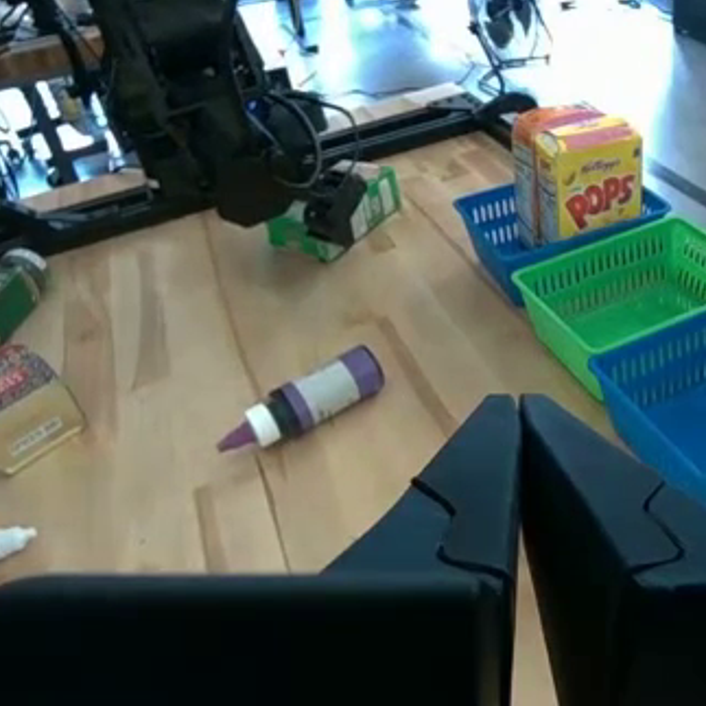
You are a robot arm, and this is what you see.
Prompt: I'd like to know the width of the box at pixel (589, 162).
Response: 7.9 centimeters

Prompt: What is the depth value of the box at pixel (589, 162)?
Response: 52.8 centimeters

